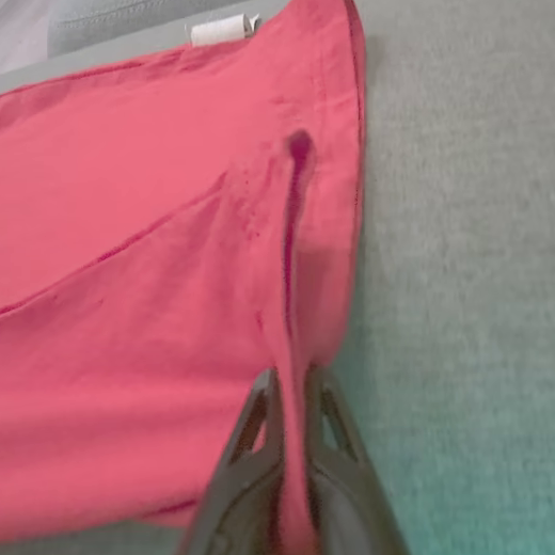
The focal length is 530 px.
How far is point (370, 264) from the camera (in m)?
0.148
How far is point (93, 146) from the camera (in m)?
0.219
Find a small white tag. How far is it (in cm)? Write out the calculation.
Pixel: (232, 29)
Opposite edges: (190, 38), (258, 22)
Span in pixels = √((258 − 190)² + (38 − 22)²) = 70 px
Real span ≈ 3.3 cm
Distance = focal length × real span ÷ span in pixels = 530 × 3.3 ÷ 70 = 25.0 cm
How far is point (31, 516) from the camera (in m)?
0.124
